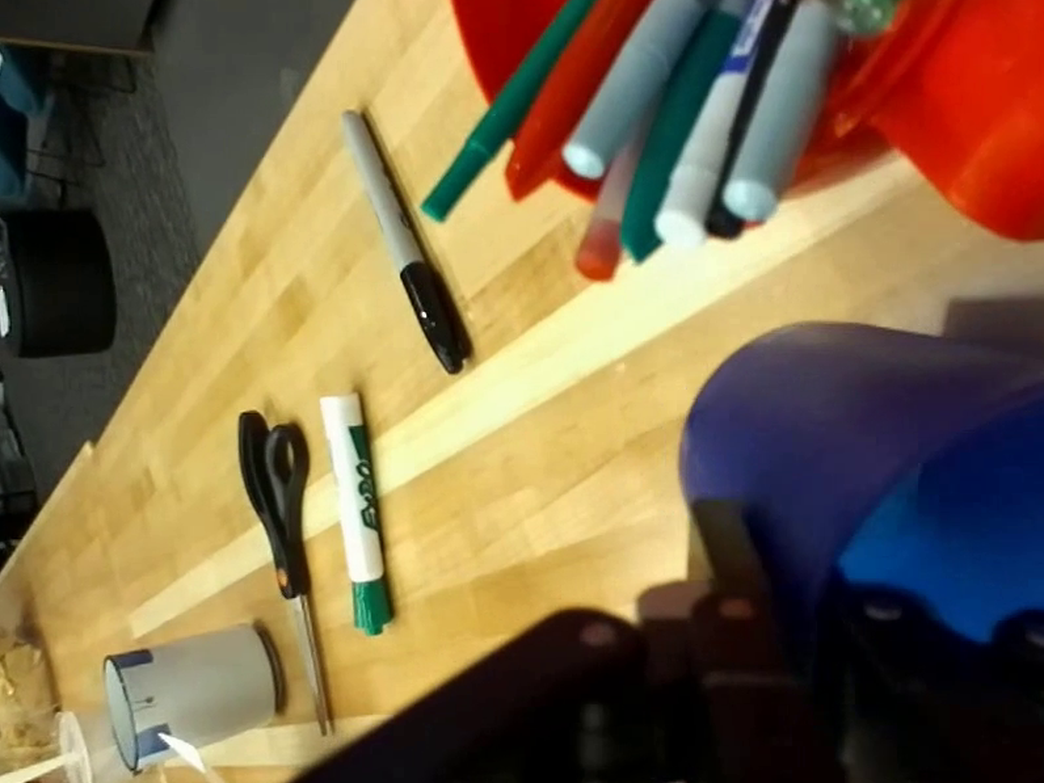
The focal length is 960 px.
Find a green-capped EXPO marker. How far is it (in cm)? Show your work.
Pixel: (354, 501)
Endpoints: (340, 395), (377, 633)
Apparent size = √((377 − 340)² + (633 − 395)²) = 241 px
Real size ≈ 11.7 cm
Distance from the camera = focal length × real size / apparent size = 960 × 11.7 / 241 = 46.6 cm
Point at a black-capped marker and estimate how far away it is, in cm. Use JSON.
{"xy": [405, 247], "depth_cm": 39.9}
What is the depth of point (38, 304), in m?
3.96
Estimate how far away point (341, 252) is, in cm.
46.6
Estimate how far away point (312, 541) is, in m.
0.55
